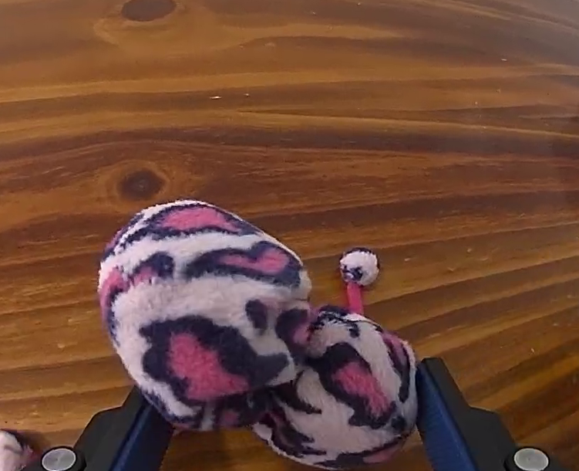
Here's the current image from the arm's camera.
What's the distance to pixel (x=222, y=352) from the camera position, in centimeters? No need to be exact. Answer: around 8 cm
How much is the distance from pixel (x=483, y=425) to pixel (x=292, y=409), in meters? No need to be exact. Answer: around 0.04 m
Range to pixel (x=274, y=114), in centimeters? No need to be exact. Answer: around 19 cm
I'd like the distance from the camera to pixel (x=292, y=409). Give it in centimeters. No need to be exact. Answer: around 9 cm
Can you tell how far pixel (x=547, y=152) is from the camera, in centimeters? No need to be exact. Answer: around 23 cm
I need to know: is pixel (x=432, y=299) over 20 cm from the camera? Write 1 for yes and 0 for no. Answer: 0
